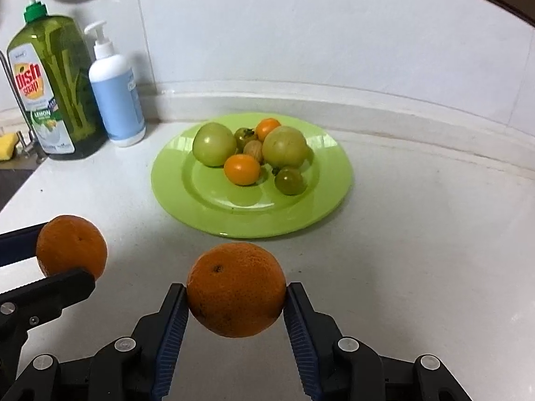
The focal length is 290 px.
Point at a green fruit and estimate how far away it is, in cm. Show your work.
Location: (214, 143)
Opposite edges: (197, 160), (228, 129)
Apparent size = √((228 - 197)² + (160 - 129)²) = 44 px
Physical size ≈ 4.9 cm
Distance from the camera = focal length · physical size / apparent size = 290 · 4.9 / 44 = 32.3 cm
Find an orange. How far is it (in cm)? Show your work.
Location: (237, 282)
Opposite edges: (186, 290), (285, 290)
Apparent size = 285 - 186 = 99 px
Physical size ≈ 3.9 cm
Distance from the camera = focal length · physical size / apparent size = 290 · 3.9 / 99 = 11.4 cm
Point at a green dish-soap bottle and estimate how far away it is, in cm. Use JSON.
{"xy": [49, 55], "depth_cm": 26.9}
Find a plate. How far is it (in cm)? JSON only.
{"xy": [196, 194], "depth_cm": 30.1}
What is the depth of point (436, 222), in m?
0.26
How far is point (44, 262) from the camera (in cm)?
12.5
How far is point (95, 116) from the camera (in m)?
0.37
